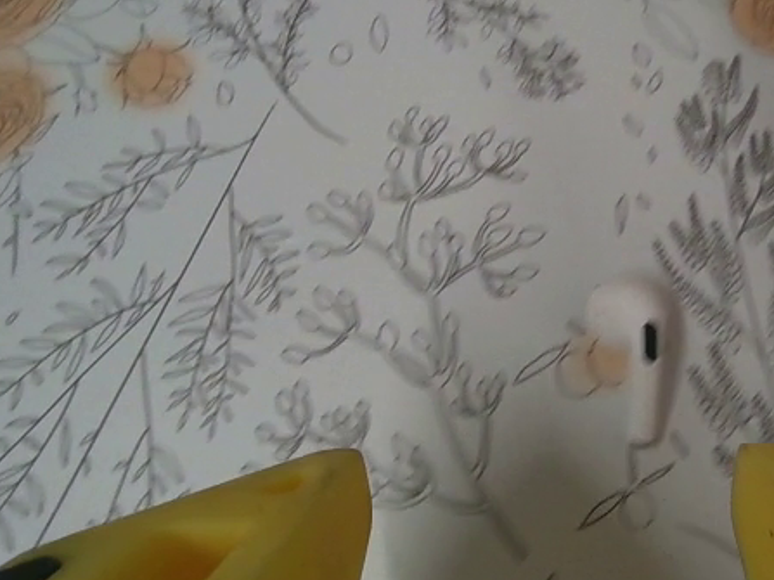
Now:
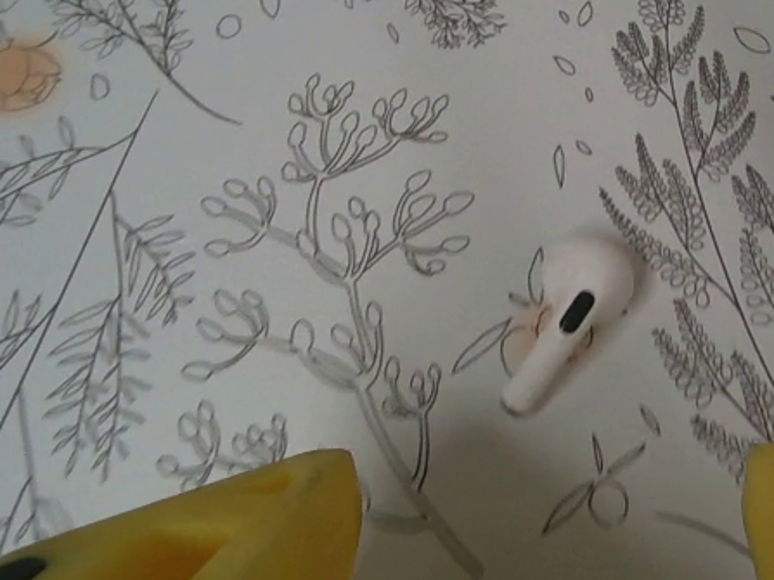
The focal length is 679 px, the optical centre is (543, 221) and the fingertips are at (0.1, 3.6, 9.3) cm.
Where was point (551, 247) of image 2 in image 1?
[607, 285]
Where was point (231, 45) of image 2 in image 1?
[342, 71]
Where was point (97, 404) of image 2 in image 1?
[208, 372]
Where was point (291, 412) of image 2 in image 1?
[374, 400]
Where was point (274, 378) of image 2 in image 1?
[361, 369]
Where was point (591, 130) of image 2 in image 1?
[651, 187]
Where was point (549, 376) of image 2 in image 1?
[597, 396]
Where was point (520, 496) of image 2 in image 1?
[563, 494]
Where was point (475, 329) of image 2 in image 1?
[537, 348]
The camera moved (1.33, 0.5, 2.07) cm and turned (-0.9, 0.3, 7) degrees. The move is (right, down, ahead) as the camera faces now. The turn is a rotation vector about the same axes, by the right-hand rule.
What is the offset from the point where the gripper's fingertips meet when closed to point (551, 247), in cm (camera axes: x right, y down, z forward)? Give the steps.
In image 1: (607, 285)
Lens distortion: small
Corrected for the turn = (607, 285) rotated by (0.9, -0.3, -7) degrees = (610, 266)
Disparity in x = 610 - 551 = 59 px
Pixels from centre = 610 - 543 = 67 px
Depth = (focal length * move right - pixels from centre * move ahead) / disparity = (679 * 1.33 - 67 * 2.07) / 59 = (903.07 - 138.69) / 59 = 764.38 / 59 = 13.0 cm
Right of the camera = (x - centre x) * depth / focal length = (551 - 543) * 13.0 / 679 = 0.2 cm
Down from the camera = (y - centre y) * depth / focal length = (247 - 221) * 13.0 / 679 = 0.5 cm
Offset = (right, down, depth) - fingertips = (0.2, 0.5, 13.0) - (0.1, 3.6, 9.3) = (0.1, -3.1, 3.7) cm
Would closing now pinch that exact spot? no
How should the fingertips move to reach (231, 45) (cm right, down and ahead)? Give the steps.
In image 1: (342, 71)
Lens distortion: small
Corrected for the turn = (342, 71) rotated by (0.9, -0.3, -7) degrees = (320, 86)
Disparity in x = 320 - 231 = 89 px
Pixels from centre = 320 - 543 = -223 px
Depth = (focal length * move right - pixels from centre * move ahead) / disparity = (679 * 1.33 - (-223) * 2.07) / 89 = (903.07 - (-461.61)) / 89 = 1364.68 / 89 = 15.3 cm
Right of the camera = (x - centre x) * depth / focal length = (231 - 543) * 15.3 / 679 = -7.0 cm
Down from the camera = (y - centre y) * depth / focal length = (45 - 221) * 15.3 / 679 = -4.0 cm
Offset = (right, down, depth) - fingertips = (-7.0, -4.0, 15.3) - (0.1, 3.6, 9.3) = (-7.1, -7.6, 6.0) cm
Would closing now pinch that exact spot? no
